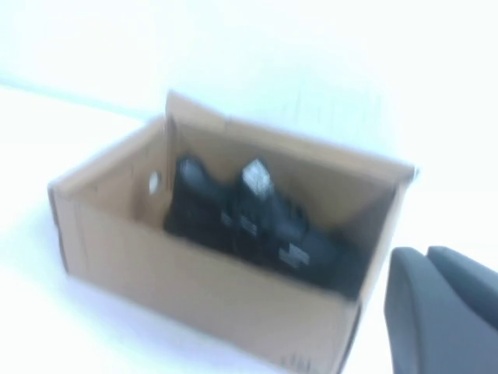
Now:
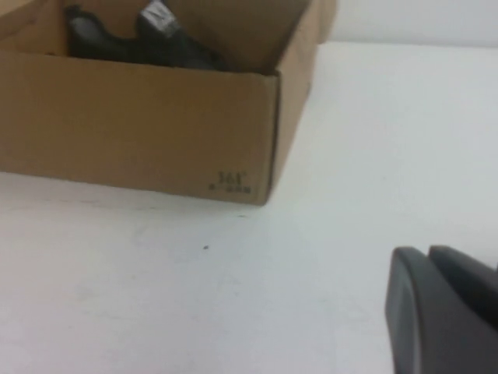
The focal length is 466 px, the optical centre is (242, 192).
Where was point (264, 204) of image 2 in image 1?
out of view
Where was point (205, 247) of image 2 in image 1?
out of view
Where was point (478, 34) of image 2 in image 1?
out of view
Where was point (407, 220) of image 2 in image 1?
out of view
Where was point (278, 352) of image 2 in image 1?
out of view
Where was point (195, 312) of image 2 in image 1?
out of view
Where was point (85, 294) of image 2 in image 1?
out of view
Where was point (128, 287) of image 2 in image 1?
out of view
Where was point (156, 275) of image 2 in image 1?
out of view
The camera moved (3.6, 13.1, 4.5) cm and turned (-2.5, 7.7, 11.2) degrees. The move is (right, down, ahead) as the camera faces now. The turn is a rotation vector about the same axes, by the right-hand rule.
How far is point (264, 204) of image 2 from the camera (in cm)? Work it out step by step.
Same point in image 1: out of view, so can't triangulate
Depth by eye ≈ 41.4 cm
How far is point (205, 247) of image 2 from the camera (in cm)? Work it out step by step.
Same point in image 1: out of view, so can't triangulate
Depth by eye ≈ 37.6 cm
